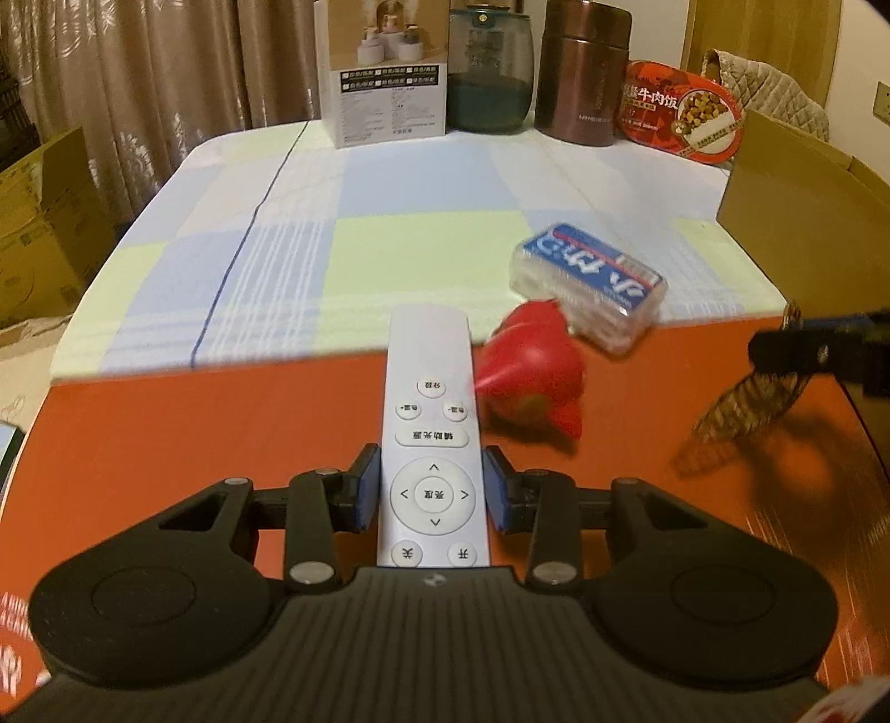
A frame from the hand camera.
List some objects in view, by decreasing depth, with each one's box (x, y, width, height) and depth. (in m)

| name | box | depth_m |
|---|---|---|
| red food package | [618, 61, 125, 103] | 0.436 |
| dark glass jar | [447, 6, 87, 127] | 0.404 |
| brown metal thermos | [535, 0, 97, 146] | 0.367 |
| cardboard box | [314, 0, 135, 148] | 0.361 |
| clear plastic box | [510, 224, 158, 131] | 0.201 |
| red toy | [476, 300, 108, 139] | 0.158 |

